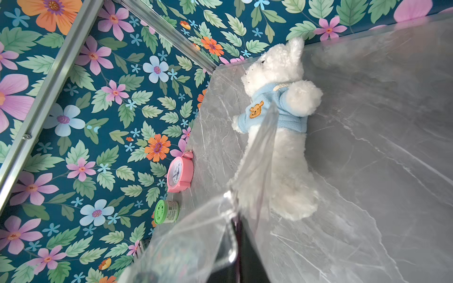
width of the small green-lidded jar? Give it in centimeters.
About 8.3 cm.
